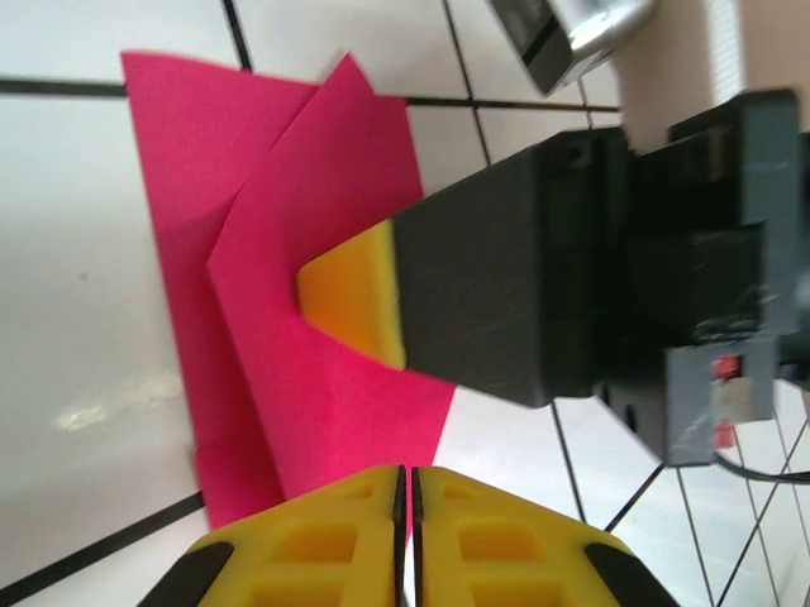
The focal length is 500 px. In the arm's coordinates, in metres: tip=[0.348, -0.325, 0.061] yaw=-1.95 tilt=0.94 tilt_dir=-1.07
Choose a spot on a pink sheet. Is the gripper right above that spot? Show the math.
Pink sheet: pixel (333, 414)
Where the gripper would land: (278, 466)
Gap right in the image ~ 0.017 m
Gap up in the image ~ 0.013 m
Image right, in the arm's axes = (cos(yaw), sin(yaw)) = (cos(-1.95), sin(-1.95)) = (-0.370, -0.929)
Image up, in the arm's axes = (-sin(yaw), cos(yaw)) = (0.929, -0.370)
Move = gap right * image right + gap up * image up = 0.017 * (-0.370, -0.929) + 0.013 * (0.929, -0.370) = (0.006, -0.021) m
Target = tip + move = (0.348, -0.325) + (0.006, -0.021) = (0.354, -0.346) m
Length of the move = sqrt(0.006**2 + (-0.021)**2) = 0.022 m
Lined up (within 0.02 m)? 0.022 >= 0.02, so no
